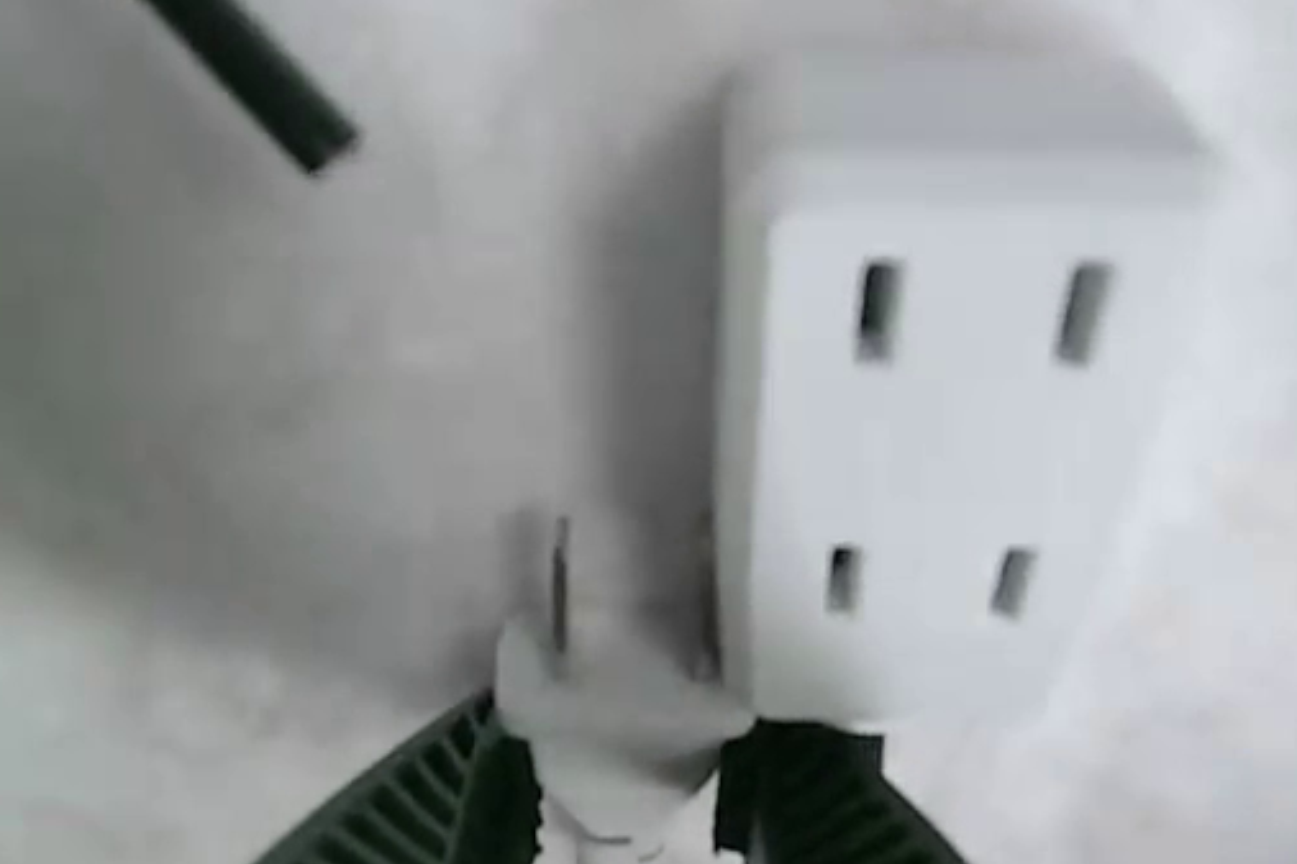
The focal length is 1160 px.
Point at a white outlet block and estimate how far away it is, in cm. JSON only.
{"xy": [959, 234], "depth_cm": 7.9}
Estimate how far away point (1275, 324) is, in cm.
10.2
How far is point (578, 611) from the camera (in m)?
0.124
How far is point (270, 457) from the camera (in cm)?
11.9
